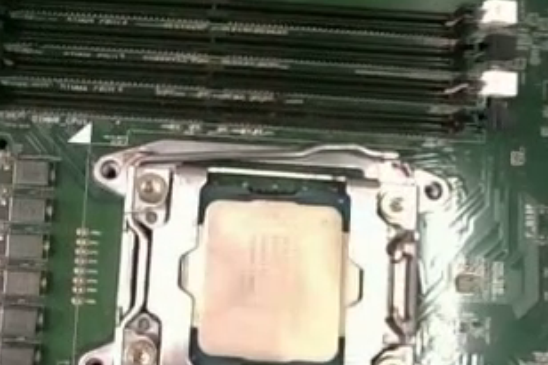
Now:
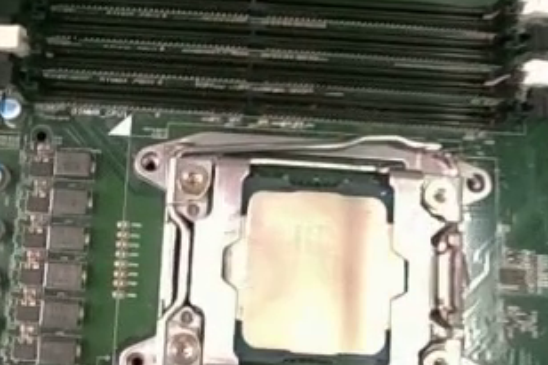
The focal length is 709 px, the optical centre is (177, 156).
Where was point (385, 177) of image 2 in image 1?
[342, 185]
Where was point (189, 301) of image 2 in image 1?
[146, 308]
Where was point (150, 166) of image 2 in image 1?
[109, 174]
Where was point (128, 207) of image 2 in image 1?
[88, 214]
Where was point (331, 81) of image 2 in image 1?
[291, 88]
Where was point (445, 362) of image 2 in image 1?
out of view
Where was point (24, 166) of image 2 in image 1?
out of view
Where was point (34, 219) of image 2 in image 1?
out of view
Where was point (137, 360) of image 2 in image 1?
out of view
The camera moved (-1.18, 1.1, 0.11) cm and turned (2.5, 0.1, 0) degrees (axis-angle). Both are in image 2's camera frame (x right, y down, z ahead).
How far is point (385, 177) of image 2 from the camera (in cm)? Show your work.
Same point in image 1: (342, 185)
Lens distortion: small
Corrected for the turn = (342, 185) rotated by (-2.5, -0.1, 0) degrees = (341, 216)
Shift in x = 341 - 385 = -44 px
Pixels from centre = 341 - 177 = 164 px
Depth = (focal length * move right - pixels from centre * move ahead) / shift = (709 * (-1.18) - 164 * 0.11) / (-44) = (-836.62 - 18.04) / (-44) = -854.66 / (-44) = 19.4 cm
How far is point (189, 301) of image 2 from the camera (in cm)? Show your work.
Same point in image 1: (146, 308)
Lens distortion: small
Corrected for the turn = (146, 308) rotated by (-2.5, -0.1, 0) degrees = (144, 341)
Shift in x = 144 - 189 = -45 px
Pixels from centre = 144 - 177 = -33 px
Depth = (focal length * move right - pixels from centre * move ahead) / shift = (709 * (-1.18) - (-33) * 0.11) / (-45) = (-836.62 - (-3.63)) / (-45) = -832.99 / (-45) = 18.5 cm
